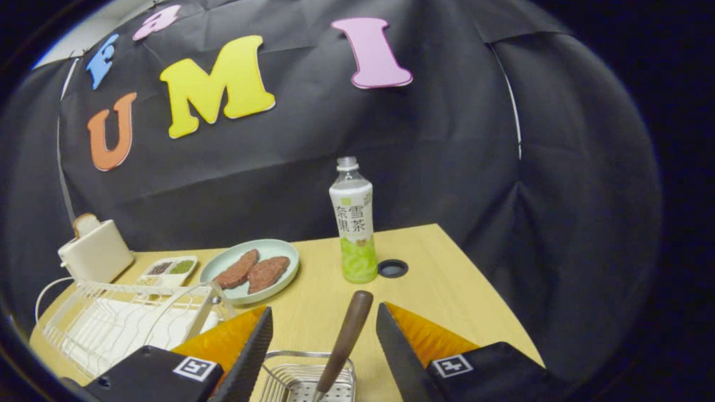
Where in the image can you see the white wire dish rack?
(111, 316)

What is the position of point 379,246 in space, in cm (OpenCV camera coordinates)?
(4.8, 10.8, 47.1)

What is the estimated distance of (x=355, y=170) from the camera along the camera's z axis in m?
0.308

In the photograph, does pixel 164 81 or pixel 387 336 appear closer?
pixel 387 336

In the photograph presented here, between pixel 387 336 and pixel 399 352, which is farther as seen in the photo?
pixel 387 336

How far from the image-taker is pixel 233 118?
19.83 inches

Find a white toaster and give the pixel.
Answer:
(95,250)

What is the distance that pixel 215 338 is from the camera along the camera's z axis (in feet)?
0.265

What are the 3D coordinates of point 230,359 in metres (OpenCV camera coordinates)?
(-0.054, 0.081, 0.066)

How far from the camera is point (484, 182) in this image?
612mm

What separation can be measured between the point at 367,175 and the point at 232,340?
0.532 meters

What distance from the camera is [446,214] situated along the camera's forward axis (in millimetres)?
633

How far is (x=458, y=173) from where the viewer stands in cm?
60.3

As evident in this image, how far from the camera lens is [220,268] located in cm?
39.5

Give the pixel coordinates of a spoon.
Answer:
(345, 340)

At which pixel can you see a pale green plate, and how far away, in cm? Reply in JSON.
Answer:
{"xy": [285, 250], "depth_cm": 45.3}

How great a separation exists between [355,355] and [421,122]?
0.590 metres

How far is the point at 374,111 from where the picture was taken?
54.2 cm

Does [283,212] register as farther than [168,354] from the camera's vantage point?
Yes

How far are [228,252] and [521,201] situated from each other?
2.772ft

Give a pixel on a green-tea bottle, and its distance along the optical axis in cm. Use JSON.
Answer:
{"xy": [353, 223], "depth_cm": 31.0}

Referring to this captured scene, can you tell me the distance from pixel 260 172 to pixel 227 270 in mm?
297

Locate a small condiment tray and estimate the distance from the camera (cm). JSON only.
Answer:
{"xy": [170, 268], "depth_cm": 39.2}
